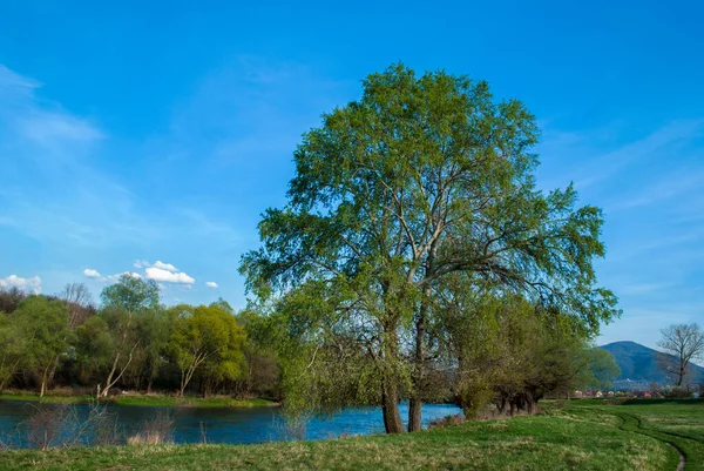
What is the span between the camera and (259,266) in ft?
60.1

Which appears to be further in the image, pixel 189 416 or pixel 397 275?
pixel 189 416

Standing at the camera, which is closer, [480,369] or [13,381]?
[480,369]

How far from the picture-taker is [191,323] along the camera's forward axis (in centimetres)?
6669

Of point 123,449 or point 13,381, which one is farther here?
point 13,381

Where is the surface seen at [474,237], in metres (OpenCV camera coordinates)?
(4.41, 0.08, 18.58)

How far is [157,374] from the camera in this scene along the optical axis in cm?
6719

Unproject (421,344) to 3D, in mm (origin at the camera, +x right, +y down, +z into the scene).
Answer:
(2394, 3742, 17734)

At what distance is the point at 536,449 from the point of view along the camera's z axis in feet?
42.3

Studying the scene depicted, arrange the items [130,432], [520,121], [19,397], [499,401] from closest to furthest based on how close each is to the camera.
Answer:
1. [520,121]
2. [130,432]
3. [499,401]
4. [19,397]

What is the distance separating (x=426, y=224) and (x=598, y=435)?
8.93 meters

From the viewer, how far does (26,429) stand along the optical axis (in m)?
27.1

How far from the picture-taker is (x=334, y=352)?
16.3 metres

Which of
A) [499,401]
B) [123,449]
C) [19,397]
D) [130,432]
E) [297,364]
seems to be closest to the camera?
[123,449]

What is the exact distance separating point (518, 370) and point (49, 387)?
170 feet

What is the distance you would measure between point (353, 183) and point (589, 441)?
1078 centimetres

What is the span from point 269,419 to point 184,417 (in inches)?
284

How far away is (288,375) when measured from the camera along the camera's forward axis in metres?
15.4

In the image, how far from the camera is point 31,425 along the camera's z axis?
16.5 metres

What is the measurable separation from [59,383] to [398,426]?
57610 millimetres

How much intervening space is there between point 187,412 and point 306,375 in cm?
4074

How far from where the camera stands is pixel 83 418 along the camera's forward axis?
34.3 m

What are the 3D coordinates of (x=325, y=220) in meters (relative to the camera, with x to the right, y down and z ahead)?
(-0.88, -0.51, 17.14)
